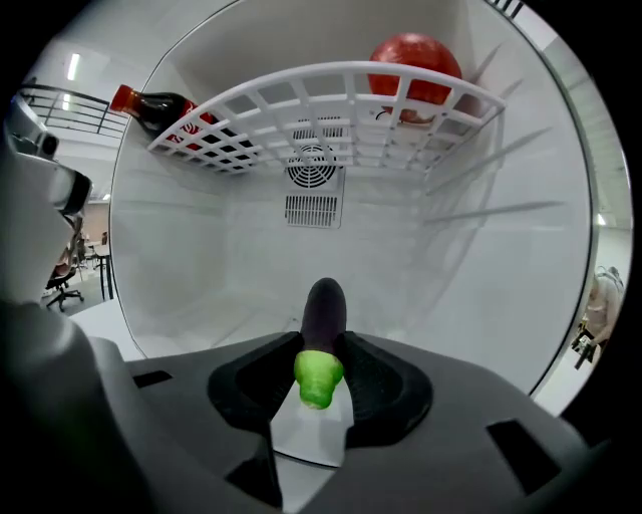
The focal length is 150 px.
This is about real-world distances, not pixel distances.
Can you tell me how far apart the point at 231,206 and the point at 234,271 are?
0.439 ft

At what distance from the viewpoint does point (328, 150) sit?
16.0 cm

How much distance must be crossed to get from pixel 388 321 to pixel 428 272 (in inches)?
4.46

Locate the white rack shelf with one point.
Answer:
(331, 91)

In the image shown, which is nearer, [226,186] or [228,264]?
[226,186]

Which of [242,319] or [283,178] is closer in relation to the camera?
[242,319]

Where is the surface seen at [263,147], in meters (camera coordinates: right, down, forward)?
(-0.071, -0.135, 0.155)

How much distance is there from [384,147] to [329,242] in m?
0.153

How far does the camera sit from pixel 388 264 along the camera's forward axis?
0.730 ft

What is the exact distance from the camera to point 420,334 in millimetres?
148

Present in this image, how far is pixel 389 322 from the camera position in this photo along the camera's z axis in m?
0.226

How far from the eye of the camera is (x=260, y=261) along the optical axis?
0.898 ft

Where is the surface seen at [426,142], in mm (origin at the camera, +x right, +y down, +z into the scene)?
(101, -110, 107)

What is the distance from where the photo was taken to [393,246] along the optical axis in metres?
0.218

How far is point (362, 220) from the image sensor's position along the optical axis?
22.5 cm

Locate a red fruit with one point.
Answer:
[416, 60]

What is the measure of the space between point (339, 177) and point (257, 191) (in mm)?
153

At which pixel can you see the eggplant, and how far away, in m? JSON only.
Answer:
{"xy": [323, 301], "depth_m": 0.123}

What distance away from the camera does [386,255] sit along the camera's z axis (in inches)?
8.74

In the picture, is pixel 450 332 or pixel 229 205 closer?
pixel 450 332
